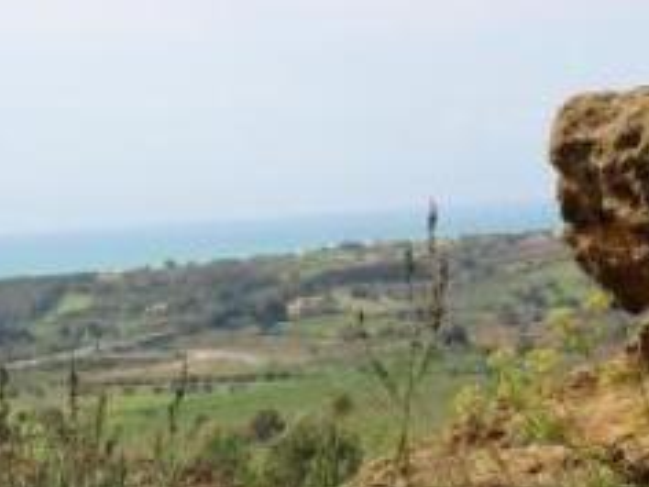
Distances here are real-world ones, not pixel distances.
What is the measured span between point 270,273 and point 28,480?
60.9 metres

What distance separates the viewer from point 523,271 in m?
46.1

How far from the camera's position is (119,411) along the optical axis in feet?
44.6

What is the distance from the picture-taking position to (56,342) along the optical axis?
2035 inches

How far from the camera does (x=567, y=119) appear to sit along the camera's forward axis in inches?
243

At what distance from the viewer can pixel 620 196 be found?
589 centimetres

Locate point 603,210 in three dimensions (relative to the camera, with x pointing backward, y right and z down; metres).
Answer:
(-5.97, 0.83, -0.10)

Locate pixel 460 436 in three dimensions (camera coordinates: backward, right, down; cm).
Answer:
(-986, 67, 96)

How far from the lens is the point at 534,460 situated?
9.36 metres

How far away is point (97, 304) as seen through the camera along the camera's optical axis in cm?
6747

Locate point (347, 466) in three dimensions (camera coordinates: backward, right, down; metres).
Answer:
(-11.70, 0.14, 1.32)

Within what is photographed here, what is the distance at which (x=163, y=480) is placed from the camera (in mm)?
9857

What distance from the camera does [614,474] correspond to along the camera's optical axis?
751 cm
